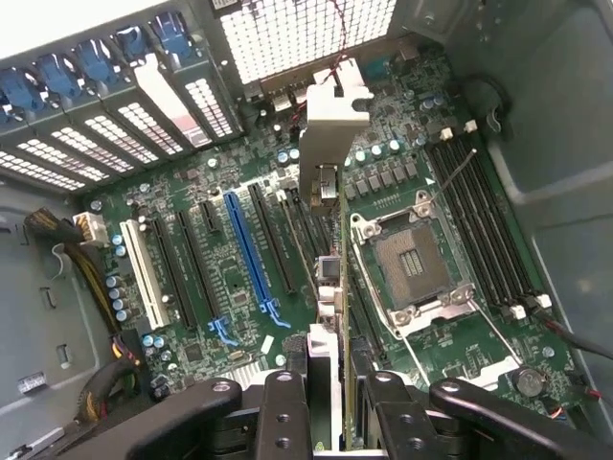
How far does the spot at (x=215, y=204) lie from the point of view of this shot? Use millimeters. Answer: Looks like 302 millimeters.
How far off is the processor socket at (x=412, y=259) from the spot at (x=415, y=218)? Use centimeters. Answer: The distance is about 3.2 centimeters.
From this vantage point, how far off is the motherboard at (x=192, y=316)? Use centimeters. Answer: Roughly 28.8 centimeters.
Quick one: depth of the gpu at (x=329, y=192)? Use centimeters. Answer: I'd estimate 15.4 centimeters.
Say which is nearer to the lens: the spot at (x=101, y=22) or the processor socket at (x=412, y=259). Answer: That would be the spot at (x=101, y=22).
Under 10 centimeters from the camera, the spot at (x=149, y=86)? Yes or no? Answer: No
